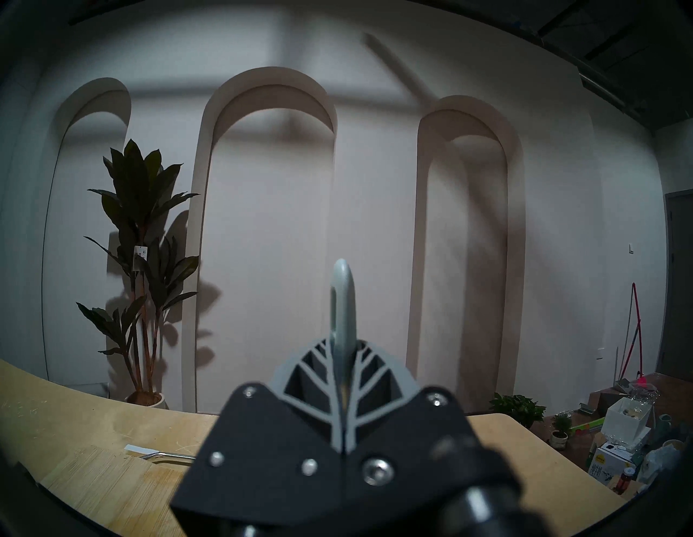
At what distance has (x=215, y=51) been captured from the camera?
1.42m

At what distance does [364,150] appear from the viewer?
1527 mm

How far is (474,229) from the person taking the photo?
1.81 meters

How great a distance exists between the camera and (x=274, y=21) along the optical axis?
57.87 inches

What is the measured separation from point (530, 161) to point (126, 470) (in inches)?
91.39

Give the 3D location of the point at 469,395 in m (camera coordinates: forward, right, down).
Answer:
(1.787, 0.908, 0.908)

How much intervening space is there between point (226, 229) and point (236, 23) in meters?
1.40

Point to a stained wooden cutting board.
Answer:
(104, 482)

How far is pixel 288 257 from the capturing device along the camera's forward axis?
165.4 centimetres

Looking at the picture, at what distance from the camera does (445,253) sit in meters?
1.78

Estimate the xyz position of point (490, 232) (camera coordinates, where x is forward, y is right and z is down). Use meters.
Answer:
(1.823, 1.060, -0.258)

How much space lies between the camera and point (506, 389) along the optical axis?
1688mm

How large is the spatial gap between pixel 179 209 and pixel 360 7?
1.84m

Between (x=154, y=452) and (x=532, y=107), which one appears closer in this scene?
(x=154, y=452)

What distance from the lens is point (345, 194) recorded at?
59.45 inches

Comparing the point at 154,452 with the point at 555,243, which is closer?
the point at 154,452

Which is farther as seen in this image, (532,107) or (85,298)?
(532,107)

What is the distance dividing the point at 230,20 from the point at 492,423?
240.1 centimetres
